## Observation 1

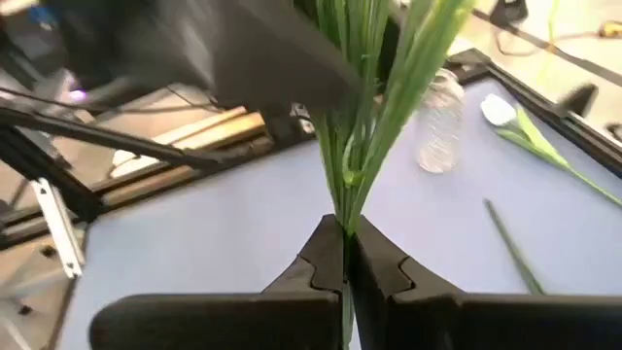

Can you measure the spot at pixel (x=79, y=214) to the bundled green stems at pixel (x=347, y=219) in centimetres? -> Best guess: 58.8 centimeters.
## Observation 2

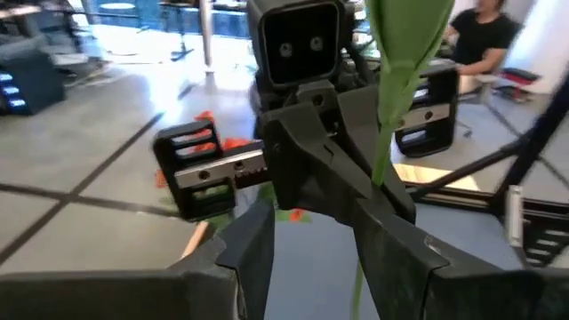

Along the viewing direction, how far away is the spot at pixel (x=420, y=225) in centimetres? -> Somewhere near 75.9 centimeters.
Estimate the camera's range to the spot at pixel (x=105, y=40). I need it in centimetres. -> Maybe 443.1 centimeters.
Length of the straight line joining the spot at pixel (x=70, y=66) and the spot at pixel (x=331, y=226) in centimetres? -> It's about 429.5 centimeters.
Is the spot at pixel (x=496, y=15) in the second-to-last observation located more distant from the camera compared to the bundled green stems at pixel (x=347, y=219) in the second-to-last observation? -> Yes.
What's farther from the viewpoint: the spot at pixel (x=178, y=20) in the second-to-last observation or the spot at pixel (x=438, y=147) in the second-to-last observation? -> The spot at pixel (x=438, y=147) in the second-to-last observation is farther.
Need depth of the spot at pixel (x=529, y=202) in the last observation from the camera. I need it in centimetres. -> The camera is 83.3 centimeters from the spot at pixel (x=529, y=202) in the last observation.
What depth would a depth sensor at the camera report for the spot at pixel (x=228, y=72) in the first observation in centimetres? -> Depth: 7.1 centimeters.
